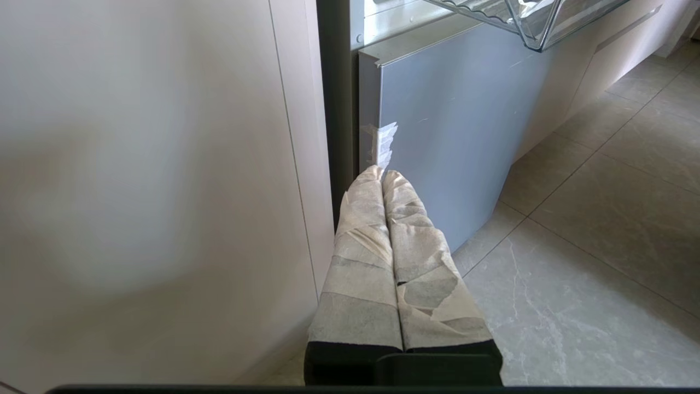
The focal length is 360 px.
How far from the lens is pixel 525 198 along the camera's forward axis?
1.382 m

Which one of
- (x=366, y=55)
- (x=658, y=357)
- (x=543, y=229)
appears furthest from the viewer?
(x=543, y=229)

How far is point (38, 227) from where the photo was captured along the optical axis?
36.3 centimetres

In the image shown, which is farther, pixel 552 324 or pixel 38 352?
pixel 552 324

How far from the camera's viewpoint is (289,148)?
54.5 cm

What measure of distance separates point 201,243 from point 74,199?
17.8 centimetres

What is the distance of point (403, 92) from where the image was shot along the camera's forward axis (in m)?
0.533

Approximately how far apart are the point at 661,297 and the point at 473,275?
1.853ft

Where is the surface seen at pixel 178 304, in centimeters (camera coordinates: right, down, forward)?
(-26.2, 15.9, 55.6)

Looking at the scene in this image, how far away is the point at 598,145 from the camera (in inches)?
63.19

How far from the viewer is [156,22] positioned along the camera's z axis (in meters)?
0.337

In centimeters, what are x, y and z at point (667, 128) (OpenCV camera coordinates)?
(149.5, -34.0, 169.0)

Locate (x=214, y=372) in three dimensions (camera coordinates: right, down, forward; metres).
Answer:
(-0.273, 0.349, 0.734)

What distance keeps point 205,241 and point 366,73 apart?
0.331 metres

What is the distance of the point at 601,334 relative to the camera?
1.023 m

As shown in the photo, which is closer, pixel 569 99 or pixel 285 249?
pixel 285 249

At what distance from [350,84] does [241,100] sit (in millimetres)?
165

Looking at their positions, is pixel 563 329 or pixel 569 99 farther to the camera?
pixel 569 99

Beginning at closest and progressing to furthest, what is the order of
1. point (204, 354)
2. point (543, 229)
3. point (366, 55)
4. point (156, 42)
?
point (156, 42) → point (366, 55) → point (204, 354) → point (543, 229)

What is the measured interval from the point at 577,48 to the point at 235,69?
122.9 centimetres

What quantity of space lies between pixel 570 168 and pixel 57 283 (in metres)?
1.676

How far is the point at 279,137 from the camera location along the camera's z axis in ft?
1.705

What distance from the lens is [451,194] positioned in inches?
34.79
